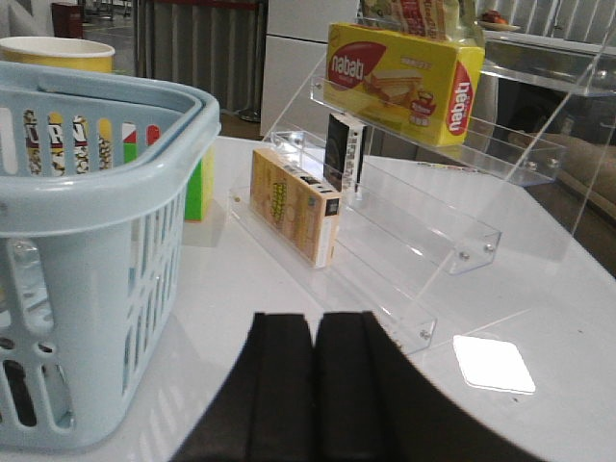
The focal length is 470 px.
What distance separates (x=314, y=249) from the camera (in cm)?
48.7

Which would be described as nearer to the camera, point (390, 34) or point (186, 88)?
point (186, 88)

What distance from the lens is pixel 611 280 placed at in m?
0.565

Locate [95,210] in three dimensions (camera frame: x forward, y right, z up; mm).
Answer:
(186, -82, 4)

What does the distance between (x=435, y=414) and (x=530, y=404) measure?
347mm

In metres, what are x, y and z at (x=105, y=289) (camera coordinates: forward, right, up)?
(0.226, -0.095, -0.033)

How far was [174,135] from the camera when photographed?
26.6 cm

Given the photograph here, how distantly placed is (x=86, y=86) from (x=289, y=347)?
34.0 centimetres

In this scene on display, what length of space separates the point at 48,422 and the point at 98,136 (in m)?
0.212

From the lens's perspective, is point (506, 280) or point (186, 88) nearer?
point (186, 88)

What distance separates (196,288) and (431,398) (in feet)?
1.287

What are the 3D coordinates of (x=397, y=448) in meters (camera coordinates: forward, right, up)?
(0.069, 0.013, -0.033)

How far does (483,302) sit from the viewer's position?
48.8 cm

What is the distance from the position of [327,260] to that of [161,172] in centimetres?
30.8

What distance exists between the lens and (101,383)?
26.0 centimetres

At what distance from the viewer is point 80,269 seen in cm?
20.9

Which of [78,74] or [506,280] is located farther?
[506,280]

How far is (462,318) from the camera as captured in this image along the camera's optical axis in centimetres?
45.9

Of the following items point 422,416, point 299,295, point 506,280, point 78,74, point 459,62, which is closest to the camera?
point 422,416

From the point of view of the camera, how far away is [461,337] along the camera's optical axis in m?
0.430

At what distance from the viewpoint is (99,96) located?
36.9 cm

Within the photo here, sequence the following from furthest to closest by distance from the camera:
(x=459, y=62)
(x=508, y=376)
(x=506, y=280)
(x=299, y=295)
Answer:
(x=506, y=280), (x=299, y=295), (x=459, y=62), (x=508, y=376)

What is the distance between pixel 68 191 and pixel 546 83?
38.5cm
